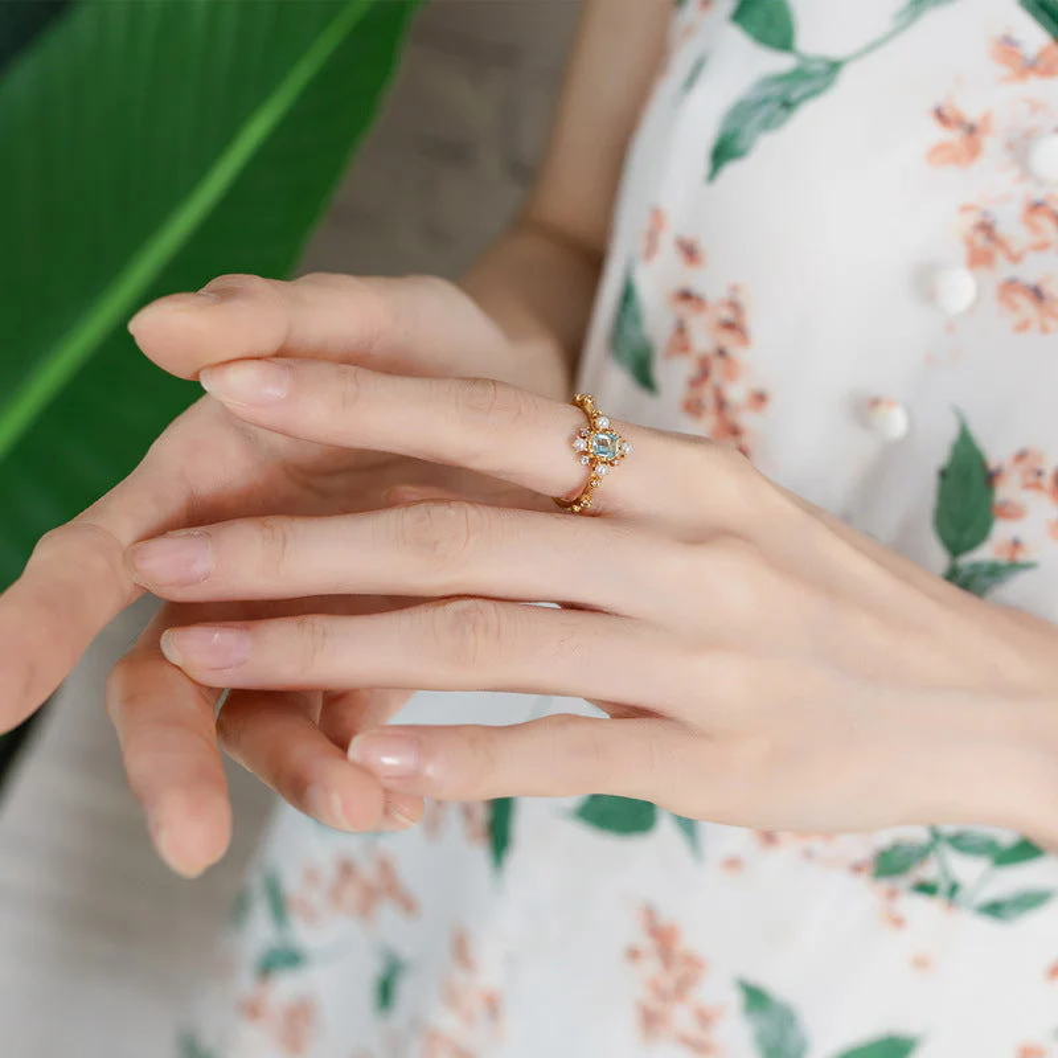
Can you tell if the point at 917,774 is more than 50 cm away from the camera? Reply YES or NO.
NO
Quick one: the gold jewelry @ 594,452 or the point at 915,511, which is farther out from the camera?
point at 915,511
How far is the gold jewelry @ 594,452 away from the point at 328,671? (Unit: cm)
5.4
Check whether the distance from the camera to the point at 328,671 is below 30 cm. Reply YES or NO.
YES
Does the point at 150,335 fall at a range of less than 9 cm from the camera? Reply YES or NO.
NO
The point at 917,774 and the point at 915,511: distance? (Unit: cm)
6.5
